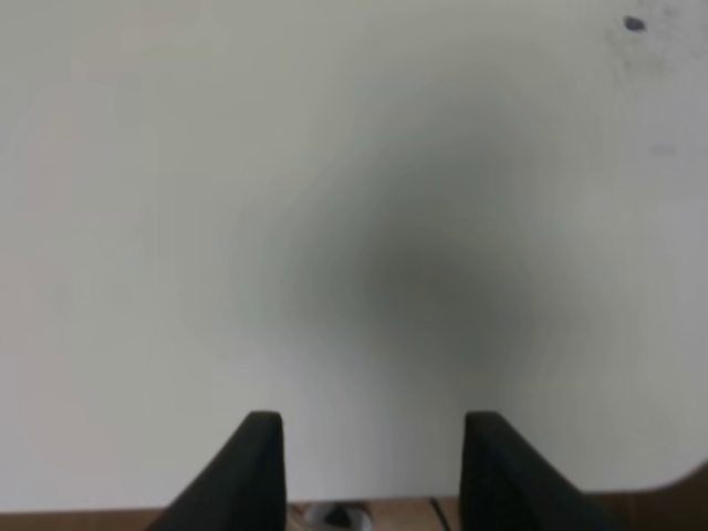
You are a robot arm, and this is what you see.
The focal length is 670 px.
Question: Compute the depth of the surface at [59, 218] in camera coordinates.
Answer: around 38.5 centimetres

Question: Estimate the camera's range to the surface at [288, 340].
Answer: around 35.2 centimetres

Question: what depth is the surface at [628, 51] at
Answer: around 36.4 centimetres

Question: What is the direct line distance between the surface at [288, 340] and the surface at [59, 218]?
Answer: around 15.2 centimetres

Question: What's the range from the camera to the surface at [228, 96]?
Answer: around 38.8 centimetres

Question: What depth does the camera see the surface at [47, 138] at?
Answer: around 39.8 centimetres

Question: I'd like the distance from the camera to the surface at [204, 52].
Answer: around 39.6 centimetres

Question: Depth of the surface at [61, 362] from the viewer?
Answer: around 36.5 centimetres

